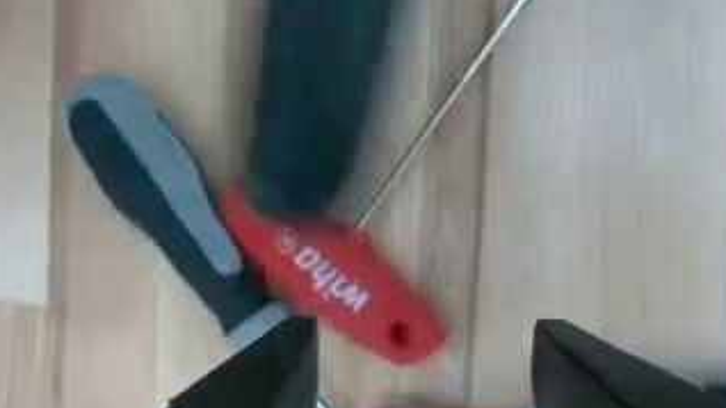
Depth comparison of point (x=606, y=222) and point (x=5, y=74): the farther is point (x=5, y=74).
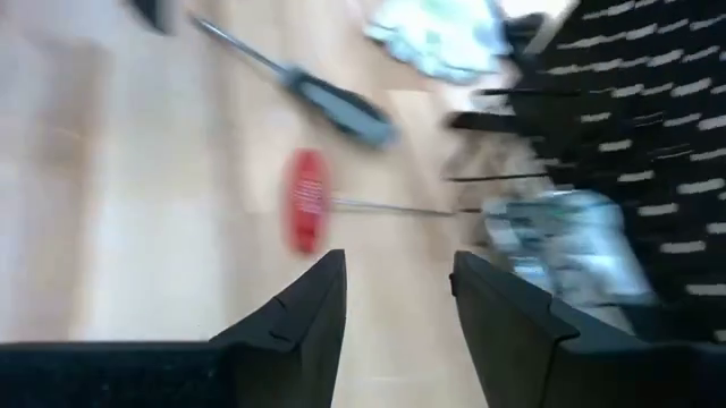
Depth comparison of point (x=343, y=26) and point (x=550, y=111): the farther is point (x=343, y=26).
